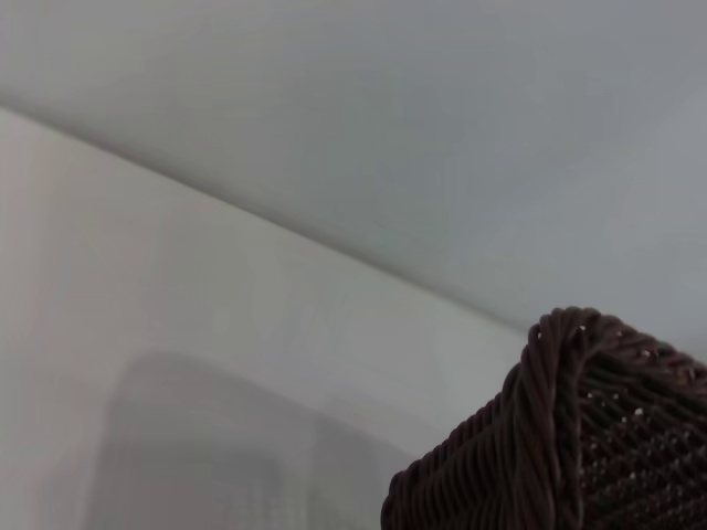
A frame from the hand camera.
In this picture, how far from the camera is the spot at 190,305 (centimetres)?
38.0 cm.
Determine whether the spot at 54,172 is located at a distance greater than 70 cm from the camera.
No.
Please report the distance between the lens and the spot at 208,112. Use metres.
0.416 m.
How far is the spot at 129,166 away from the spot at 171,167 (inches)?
1.5 in.
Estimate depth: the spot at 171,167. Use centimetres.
44.8 cm.
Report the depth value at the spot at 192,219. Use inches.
16.7 in.
